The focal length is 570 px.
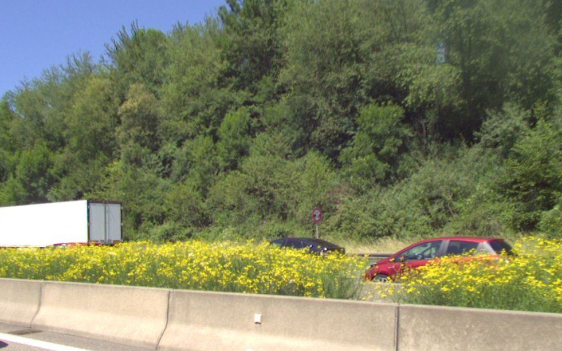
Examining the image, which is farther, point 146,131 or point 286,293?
point 146,131

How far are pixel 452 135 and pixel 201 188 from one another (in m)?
21.1

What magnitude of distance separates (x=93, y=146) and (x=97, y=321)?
2413 inches

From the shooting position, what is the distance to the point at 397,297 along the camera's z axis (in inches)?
269

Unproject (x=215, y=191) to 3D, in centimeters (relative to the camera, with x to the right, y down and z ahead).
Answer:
(-566, 136, 4914)

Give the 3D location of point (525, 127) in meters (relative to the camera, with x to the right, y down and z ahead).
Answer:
(13.13, -2.44, 32.33)

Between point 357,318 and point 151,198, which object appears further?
point 151,198

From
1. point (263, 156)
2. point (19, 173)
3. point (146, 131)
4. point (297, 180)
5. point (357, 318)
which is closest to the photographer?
point (357, 318)

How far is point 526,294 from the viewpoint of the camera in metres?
5.68

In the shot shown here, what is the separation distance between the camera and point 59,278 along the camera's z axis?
10618mm

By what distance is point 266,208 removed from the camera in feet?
152

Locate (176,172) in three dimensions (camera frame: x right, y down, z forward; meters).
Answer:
(-9.84, -0.28, 53.09)

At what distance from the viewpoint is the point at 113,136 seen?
73.5m

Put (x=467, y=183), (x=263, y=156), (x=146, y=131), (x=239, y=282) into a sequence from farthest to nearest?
(x=146, y=131) > (x=263, y=156) > (x=467, y=183) > (x=239, y=282)

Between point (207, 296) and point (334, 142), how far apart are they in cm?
4382

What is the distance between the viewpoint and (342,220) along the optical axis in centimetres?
3815

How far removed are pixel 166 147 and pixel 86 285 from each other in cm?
5124

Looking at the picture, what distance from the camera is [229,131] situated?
50.8 m

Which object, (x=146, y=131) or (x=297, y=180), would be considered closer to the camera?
(x=297, y=180)

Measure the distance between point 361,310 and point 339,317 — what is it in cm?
27

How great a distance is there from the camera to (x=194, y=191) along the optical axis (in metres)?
47.6

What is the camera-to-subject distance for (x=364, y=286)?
23.7 feet

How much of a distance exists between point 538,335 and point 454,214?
32.4m
